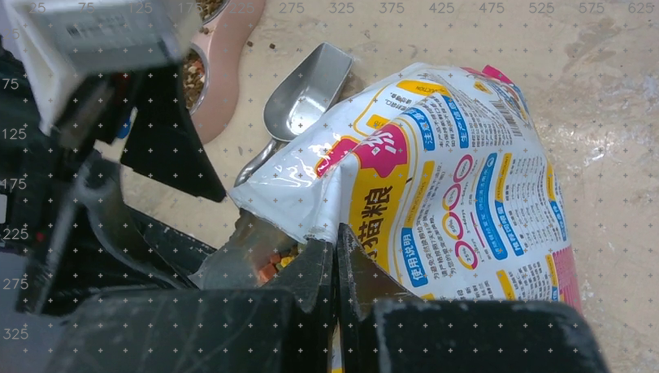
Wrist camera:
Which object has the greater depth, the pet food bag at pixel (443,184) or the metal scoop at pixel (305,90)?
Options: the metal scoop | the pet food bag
the metal scoop
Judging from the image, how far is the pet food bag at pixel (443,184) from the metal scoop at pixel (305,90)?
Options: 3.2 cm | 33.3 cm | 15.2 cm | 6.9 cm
33.3 cm
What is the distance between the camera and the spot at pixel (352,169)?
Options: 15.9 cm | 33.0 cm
15.9 cm
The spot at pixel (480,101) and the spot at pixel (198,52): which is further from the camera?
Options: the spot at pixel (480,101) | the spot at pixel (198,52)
the spot at pixel (198,52)
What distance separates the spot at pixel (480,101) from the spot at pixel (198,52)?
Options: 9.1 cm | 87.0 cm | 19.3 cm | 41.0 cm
41.0 cm
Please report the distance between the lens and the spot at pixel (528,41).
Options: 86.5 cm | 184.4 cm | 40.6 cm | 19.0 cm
40.6 cm
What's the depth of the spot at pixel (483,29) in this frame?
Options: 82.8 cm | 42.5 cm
42.5 cm
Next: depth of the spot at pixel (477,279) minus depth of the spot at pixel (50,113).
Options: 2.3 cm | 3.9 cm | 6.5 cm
6.5 cm
